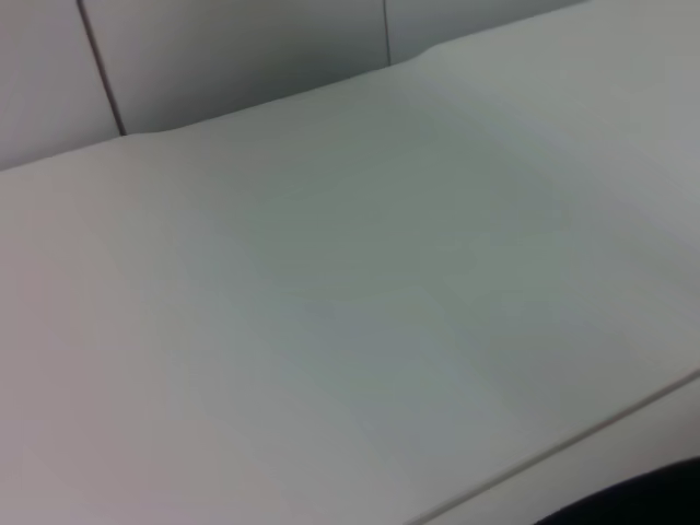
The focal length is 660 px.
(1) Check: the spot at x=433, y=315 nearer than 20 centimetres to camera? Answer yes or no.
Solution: No
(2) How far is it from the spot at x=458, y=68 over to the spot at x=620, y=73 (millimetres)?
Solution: The distance is about 176 millimetres.
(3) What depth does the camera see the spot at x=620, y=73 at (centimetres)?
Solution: I'd say 71.0 centimetres.
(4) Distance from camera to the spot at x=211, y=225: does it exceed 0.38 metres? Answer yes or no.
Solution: Yes
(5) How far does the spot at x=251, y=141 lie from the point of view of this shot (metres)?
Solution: Roughly 0.673 metres from the viewpoint.
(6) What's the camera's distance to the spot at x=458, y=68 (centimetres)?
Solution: Around 78.4 centimetres.
